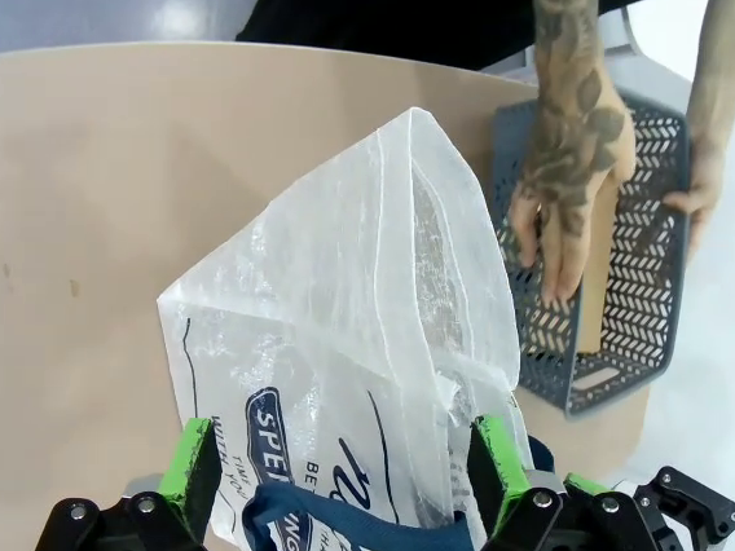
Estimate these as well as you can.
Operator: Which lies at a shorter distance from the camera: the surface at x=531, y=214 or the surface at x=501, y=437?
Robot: surface at x=501, y=437
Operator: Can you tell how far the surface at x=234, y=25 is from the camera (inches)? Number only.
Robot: 45.4
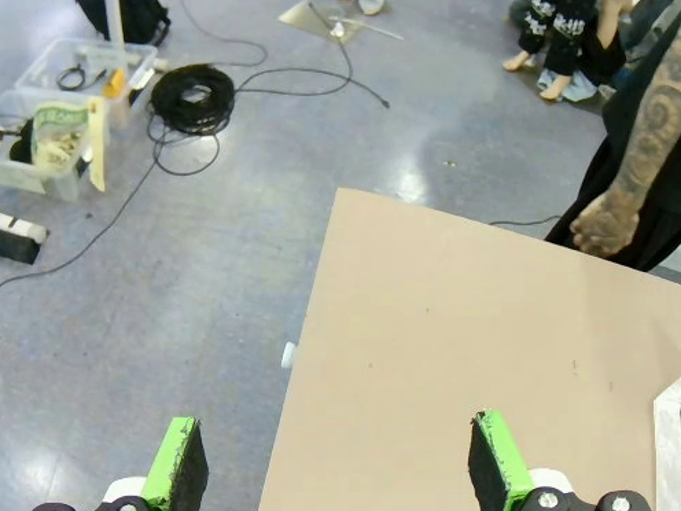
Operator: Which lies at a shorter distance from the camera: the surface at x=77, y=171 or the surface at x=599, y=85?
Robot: surface at x=77, y=171
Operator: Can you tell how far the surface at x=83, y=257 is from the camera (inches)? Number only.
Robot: 61.4
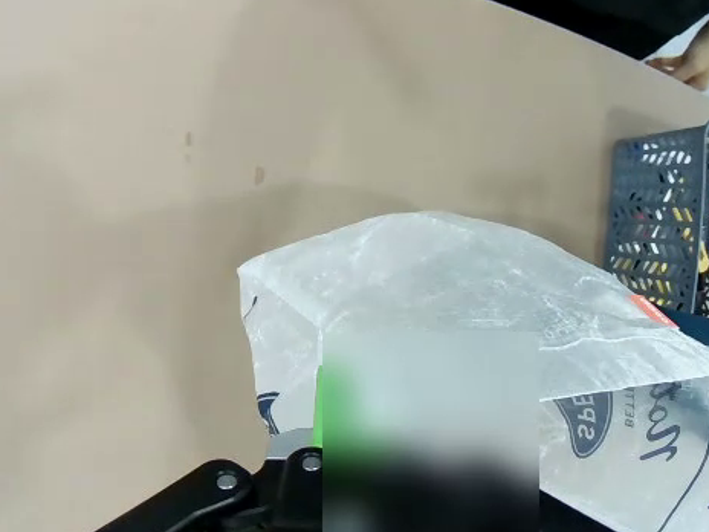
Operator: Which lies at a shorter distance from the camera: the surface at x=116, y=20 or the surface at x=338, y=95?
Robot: surface at x=116, y=20
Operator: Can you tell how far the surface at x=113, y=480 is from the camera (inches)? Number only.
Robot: 10.9
